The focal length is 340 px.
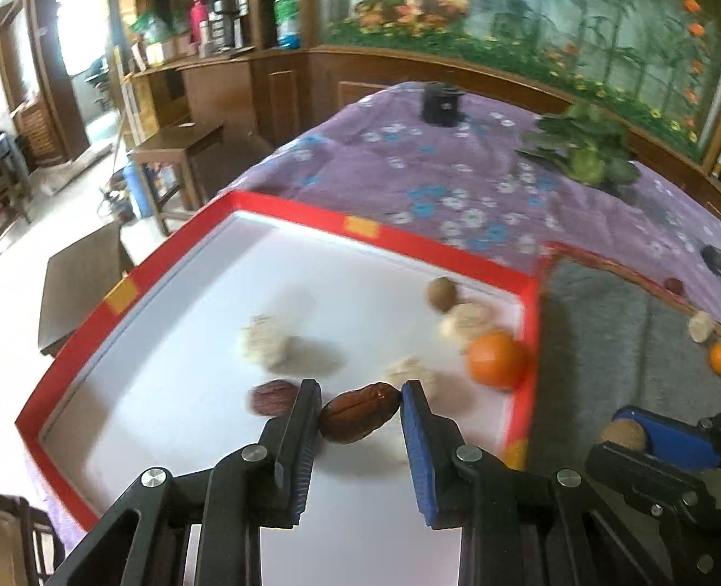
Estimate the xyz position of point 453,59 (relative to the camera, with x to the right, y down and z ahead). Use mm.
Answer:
(355, -904, 1034)

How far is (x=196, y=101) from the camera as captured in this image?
4.218 ft

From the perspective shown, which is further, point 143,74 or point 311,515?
point 143,74

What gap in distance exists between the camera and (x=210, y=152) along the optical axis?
1.151 meters

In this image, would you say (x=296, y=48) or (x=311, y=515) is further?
(x=296, y=48)

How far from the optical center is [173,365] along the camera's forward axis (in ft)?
0.593

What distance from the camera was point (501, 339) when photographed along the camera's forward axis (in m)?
0.171

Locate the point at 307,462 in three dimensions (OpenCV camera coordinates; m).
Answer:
(-0.014, 0.045, 0.082)

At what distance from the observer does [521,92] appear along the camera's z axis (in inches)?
38.83

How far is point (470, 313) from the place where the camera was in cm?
20.1

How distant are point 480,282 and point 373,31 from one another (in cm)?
131.9

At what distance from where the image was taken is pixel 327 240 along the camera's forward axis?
0.265 m

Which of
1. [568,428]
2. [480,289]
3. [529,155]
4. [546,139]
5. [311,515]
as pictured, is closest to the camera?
[311,515]

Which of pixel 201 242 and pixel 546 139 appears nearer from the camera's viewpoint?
pixel 201 242

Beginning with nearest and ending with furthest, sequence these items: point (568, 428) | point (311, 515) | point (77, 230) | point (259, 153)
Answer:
1. point (311, 515)
2. point (568, 428)
3. point (259, 153)
4. point (77, 230)

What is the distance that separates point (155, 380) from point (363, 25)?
4.704ft

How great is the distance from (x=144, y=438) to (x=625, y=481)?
0.745 feet

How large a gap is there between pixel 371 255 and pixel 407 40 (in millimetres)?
1251

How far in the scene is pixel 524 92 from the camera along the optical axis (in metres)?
0.982

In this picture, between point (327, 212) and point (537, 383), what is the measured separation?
19.3cm

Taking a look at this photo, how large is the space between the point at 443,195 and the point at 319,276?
0.166m

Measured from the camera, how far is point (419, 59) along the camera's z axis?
1.038m

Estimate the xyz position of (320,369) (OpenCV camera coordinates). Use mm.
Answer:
(-22, 43, 186)
